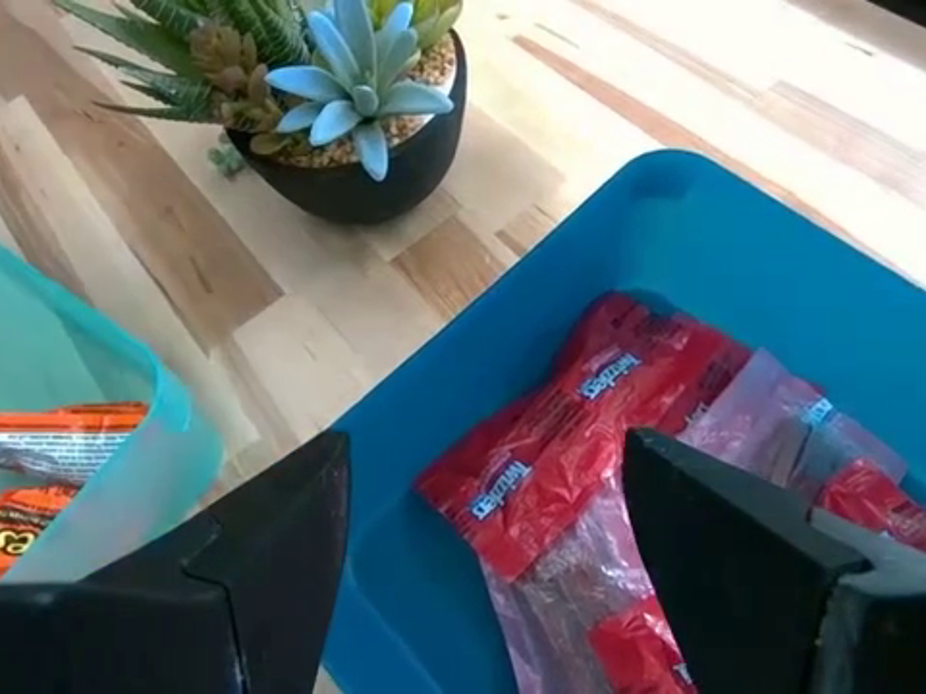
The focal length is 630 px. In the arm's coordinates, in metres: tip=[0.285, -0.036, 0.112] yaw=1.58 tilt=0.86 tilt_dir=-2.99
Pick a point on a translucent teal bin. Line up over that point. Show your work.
Translucent teal bin: pixel (41, 355)
Going straight down, the gripper lands at: (522, 556)
Error right in the image ≈ -0.211 m
Error up in the image ≈ 0.092 m
Image right, in the arm's axes = (cos(yaw), sin(yaw)) = (cos(1.58), sin(1.58)) = (-0.009, 1.000)
Image up, in the arm's axes = (-sin(yaw), cos(yaw)) = (-1.000, -0.009)
Move = error right * image right + error up * image up = -0.211 * (-0.009, 1.000) + 0.092 * (-1.000, -0.009) = (-0.090, -0.212) m
New position = tip + move = (0.285, -0.036) + (-0.090, -0.212) = (0.195, -0.248) m
Length of the move = sqrt((-0.090)^2 + (-0.212)^2) = 0.230 m
Lined up before moving (within 0.02 m)? 0.230 >= 0.02, so no
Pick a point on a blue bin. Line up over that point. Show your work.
Blue bin: pixel (680, 234)
Going straight down, the gripper lands at: (522, 556)
Error right in the image ≈ 0.062 m
Error up in the image ≈ 0.104 m
Image right, in the arm's axes = (cos(yaw), sin(yaw)) = (cos(1.58), sin(1.58)) = (-0.009, 1.000)
Image up, in the arm's axes = (-sin(yaw), cos(yaw)) = (-1.000, -0.009)
Move = error right * image right + error up * image up = 0.062 * (-0.009, 1.000) + 0.104 * (-1.000, -0.009) = (-0.105, 0.061) m
New position = tip + move = (0.285, -0.036) + (-0.105, 0.061) = (0.180, 0.025) m
Length of the move = sqrt((-0.105)^2 + 0.061^2) = 0.121 m
Lined up before moving (within 0.02 m)? 0.121 >= 0.02, so no
